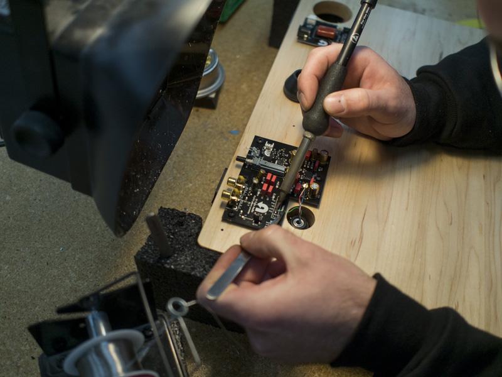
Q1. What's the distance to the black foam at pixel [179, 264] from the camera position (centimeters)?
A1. 44.2

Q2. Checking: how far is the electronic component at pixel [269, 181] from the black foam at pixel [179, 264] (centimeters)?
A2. 9.4

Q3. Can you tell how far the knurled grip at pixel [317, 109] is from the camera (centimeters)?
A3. 45.1

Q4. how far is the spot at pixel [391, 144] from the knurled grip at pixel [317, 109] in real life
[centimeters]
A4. 8.9

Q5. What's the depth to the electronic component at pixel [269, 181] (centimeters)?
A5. 46.8

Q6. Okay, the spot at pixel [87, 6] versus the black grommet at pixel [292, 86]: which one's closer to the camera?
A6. spot at pixel [87, 6]

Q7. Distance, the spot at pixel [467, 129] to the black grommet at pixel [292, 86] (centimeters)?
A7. 15.1

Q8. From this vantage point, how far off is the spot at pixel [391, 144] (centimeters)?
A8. 50.4

